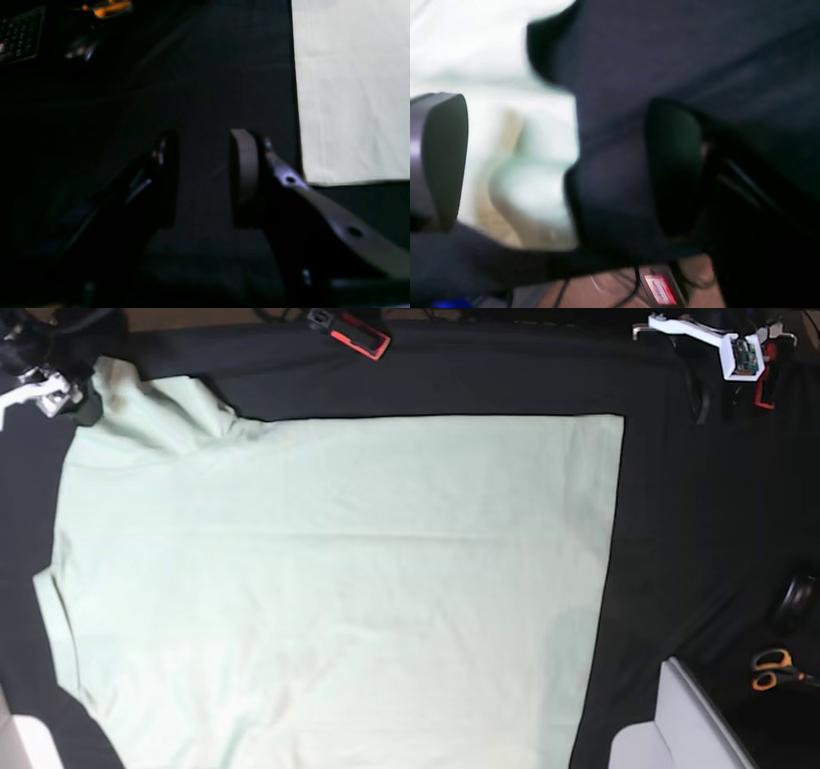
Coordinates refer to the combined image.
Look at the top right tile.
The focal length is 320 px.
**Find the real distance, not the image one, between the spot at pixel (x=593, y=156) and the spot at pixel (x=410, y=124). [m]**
Somewhere around 0.079 m.

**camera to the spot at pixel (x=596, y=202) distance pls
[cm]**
That's 14.1 cm.

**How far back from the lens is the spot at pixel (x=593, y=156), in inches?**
Close to 5.4 in.

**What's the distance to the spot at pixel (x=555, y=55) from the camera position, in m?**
About 0.130 m.

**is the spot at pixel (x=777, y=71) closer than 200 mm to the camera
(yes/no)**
yes

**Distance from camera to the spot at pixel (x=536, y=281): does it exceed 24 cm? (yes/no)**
no

